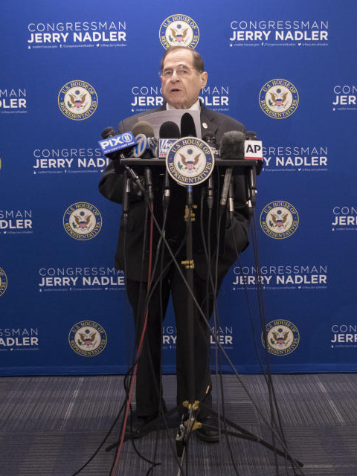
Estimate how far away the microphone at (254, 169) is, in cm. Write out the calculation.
Opposite edges: (248, 131), (253, 213)
Actual span parallel to the image plane ≈ 26.0 cm
Apparent span = √((253 - 248)² + (213 - 131)²) = 82 px
Focal length ≈ 500 px
Depth = focal length × actual span / apparent span = 500 × 26.0 / 82 = 158.5 cm
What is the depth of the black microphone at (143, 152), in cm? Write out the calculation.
Opposite edges: (142, 121), (148, 202)
Actual span parallel to the image plane ≈ 26.2 cm
Apparent span = √((148 - 142)² + (202 - 121)²) = 81 px
Depth = focal length × actual span / apparent span = 500 × 26.2 / 81 = 161.7 cm
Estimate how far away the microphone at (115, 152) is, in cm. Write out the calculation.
Opposite edges: (116, 131), (116, 170)
Actual span parallel to the image plane ≈ 12.2 cm
Apparent span = 170 - 131 = 39 px
Depth = focal length × actual span / apparent span = 500 × 12.2 / 39 = 156.4 cm
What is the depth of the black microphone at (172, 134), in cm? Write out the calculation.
Opposite edges: (164, 122), (169, 202)
Actual span parallel to the image plane ≈ 26.4 cm
Apparent span = √((169 - 164)² + (202 - 122)²) = 80 px
Depth = focal length × actual span / apparent span = 500 × 26.4 / 80 = 165.0 cm
